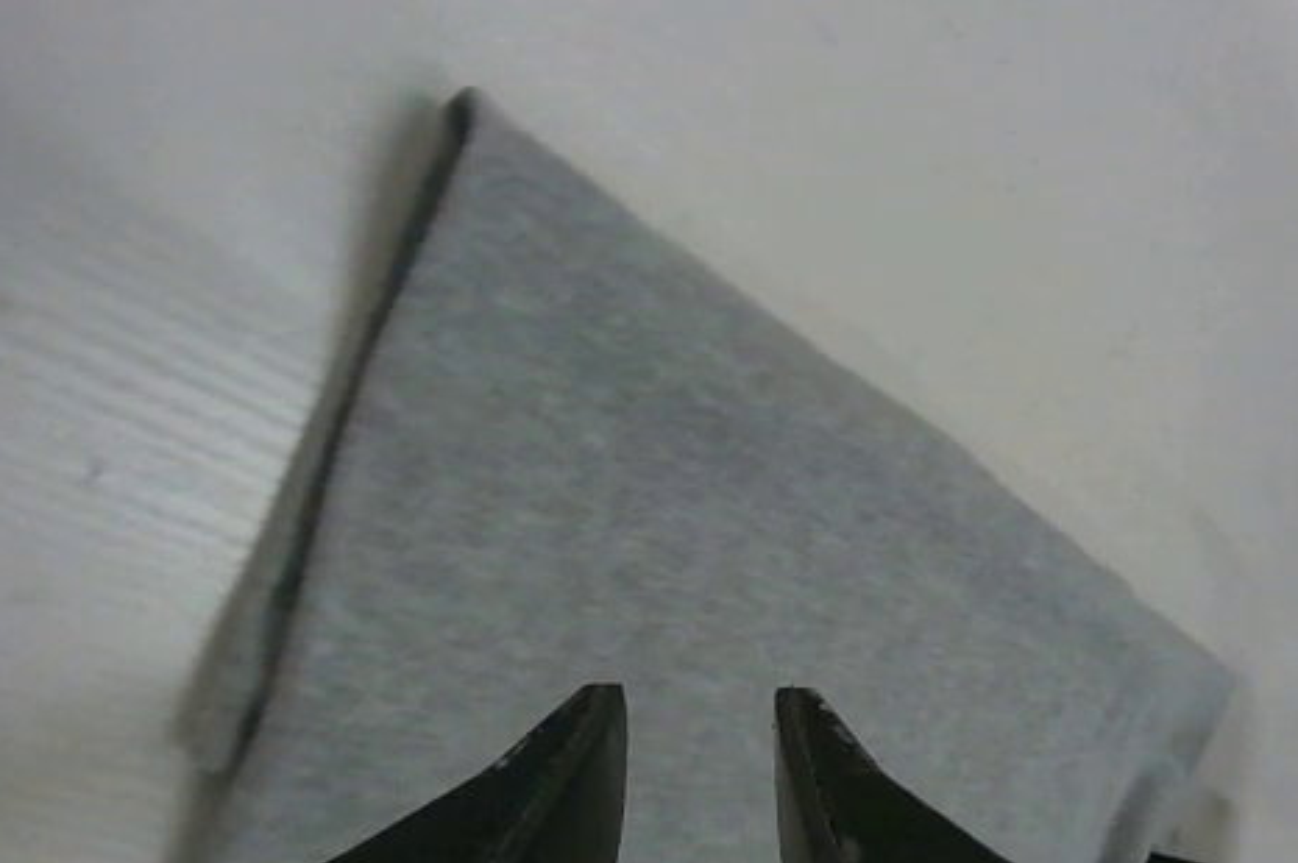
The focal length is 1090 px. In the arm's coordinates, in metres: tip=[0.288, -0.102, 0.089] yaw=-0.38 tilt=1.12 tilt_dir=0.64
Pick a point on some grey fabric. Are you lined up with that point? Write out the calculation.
Grey fabric: pixel (603, 471)
Spot straight below the gripper: (406, 680)
Gap right in the image ≈ 0.042 m
Gap up in the image ≈ 0.041 m
Image right, in the arm's axes = (cos(yaw), sin(yaw)) = (cos(-0.38), sin(-0.38)) = (0.929, -0.371)
Image up, in the arm's axes = (-sin(yaw), cos(yaw)) = (0.371, 0.929)
Move = gap right · image right + gap up · image up = 0.042 · (0.929, -0.371) + 0.041 · (0.371, 0.929) = (0.054, 0.023) m
Target = tip + move = (0.288, -0.102) + (0.054, 0.023) = (0.342, -0.079) m
Distance to move = √(0.054² + 0.023²) = 0.059 m
Lined up (within 0.02 m)? 0.059 ≥ 0.02, so no
